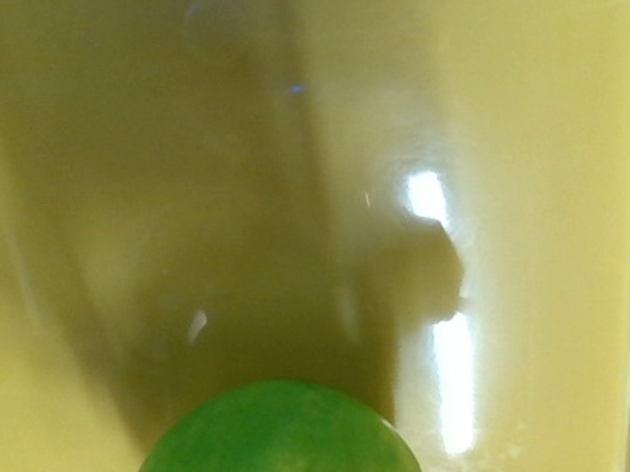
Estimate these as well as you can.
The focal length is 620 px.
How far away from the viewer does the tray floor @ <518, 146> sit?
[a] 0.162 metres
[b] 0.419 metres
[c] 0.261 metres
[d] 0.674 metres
a
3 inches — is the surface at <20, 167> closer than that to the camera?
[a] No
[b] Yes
a
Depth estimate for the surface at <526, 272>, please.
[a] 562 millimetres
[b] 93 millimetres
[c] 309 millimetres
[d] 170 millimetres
d
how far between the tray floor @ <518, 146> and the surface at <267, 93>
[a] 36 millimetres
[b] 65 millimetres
b
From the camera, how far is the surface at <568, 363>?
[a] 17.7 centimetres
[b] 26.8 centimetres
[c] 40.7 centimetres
a
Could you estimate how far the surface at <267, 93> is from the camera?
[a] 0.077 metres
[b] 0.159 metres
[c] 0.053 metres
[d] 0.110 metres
b
